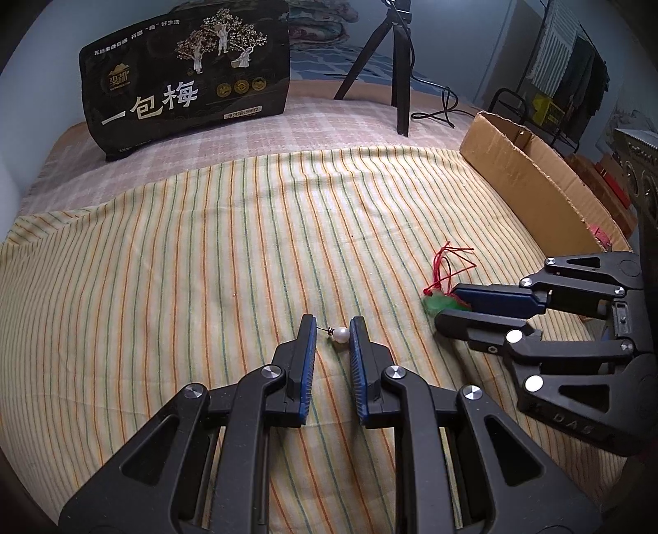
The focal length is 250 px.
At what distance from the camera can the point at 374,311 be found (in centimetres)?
13.5

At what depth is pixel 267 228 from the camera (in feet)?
0.514

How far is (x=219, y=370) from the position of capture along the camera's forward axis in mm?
104

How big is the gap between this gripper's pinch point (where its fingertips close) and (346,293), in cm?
2.1

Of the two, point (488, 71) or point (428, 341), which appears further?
point (488, 71)

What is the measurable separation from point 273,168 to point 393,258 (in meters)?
0.118

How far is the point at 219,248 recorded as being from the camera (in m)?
0.143

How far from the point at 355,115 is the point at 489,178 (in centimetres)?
18.5

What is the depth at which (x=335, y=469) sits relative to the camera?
0.085 m

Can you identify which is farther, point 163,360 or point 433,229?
point 433,229

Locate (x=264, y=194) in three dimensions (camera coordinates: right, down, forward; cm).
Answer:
(-4.6, -4.6, 17.3)

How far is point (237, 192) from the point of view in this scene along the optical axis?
0.559ft

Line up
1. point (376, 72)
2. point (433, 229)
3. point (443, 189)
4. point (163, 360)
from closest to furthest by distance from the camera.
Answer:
1. point (163, 360)
2. point (433, 229)
3. point (443, 189)
4. point (376, 72)

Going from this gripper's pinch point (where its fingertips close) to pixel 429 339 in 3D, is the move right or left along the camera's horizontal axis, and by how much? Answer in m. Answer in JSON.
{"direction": "right", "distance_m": 0.056}

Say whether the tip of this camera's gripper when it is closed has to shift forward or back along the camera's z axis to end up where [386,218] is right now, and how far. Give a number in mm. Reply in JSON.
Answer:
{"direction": "forward", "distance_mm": 47}

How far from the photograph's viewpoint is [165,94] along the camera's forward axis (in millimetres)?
179

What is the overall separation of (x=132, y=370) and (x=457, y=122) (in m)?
0.524

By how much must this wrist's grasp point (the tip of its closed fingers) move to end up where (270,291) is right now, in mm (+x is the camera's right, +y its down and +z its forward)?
(-31, -18, 3)

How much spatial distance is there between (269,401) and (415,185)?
0.201 m

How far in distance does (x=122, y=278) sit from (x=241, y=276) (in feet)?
0.264

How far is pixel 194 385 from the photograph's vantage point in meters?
0.067

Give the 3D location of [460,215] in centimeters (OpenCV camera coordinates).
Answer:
(11.4, -3.8, 19.8)

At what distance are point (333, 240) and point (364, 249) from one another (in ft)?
0.066

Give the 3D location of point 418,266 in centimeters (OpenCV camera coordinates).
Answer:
(5.7, 0.5, 15.7)

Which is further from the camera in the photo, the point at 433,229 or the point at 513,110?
the point at 513,110

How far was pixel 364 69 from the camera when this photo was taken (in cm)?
60.7

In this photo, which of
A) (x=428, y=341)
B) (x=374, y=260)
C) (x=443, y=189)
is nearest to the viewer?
(x=428, y=341)
